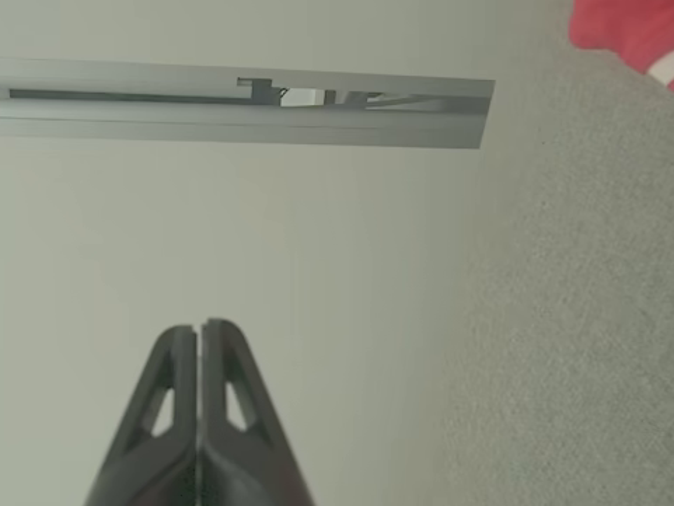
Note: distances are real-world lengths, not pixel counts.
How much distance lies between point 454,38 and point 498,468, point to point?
Approx. 0.471 m.
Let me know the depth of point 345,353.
Approx. 0.850 m.
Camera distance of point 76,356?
Approx. 0.804 m.
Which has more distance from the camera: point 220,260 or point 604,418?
Point 220,260.
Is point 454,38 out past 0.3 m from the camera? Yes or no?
Yes.
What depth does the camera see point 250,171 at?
Approx. 0.736 m.
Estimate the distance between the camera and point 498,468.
Approx. 0.362 m.
